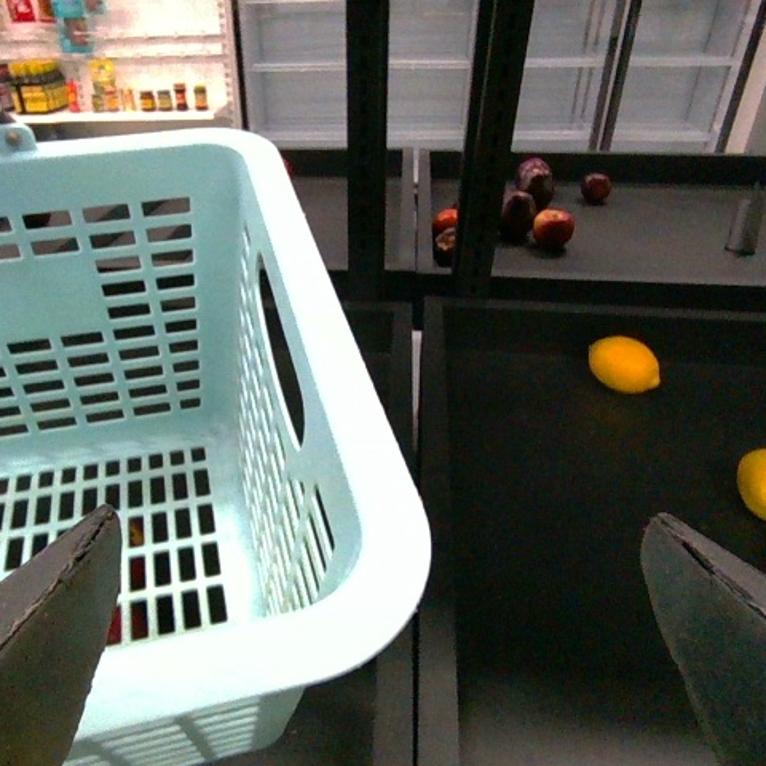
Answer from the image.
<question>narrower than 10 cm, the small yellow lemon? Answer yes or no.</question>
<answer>yes</answer>
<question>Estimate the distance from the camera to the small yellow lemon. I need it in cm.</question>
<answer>79.4 cm</answer>
